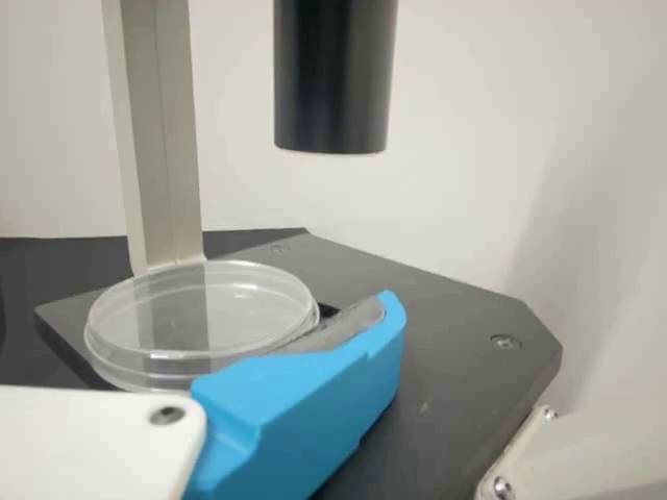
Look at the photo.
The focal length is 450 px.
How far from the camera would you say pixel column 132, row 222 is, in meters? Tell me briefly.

The camera sees pixel column 132, row 222 at a depth of 0.247 m.

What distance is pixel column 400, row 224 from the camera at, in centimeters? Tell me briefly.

In camera coordinates, pixel column 400, row 224 has a depth of 41.4 cm.

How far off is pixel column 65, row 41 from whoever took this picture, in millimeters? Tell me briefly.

The z-distance from the camera to pixel column 65, row 41 is 648 mm.

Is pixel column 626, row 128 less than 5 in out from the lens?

nope

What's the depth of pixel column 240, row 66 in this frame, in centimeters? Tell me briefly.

Pixel column 240, row 66 has a depth from the camera of 52.2 cm.

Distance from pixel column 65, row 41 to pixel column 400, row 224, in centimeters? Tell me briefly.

Straight-line distance, pixel column 400, row 224 to pixel column 65, row 41: 56.6 cm.

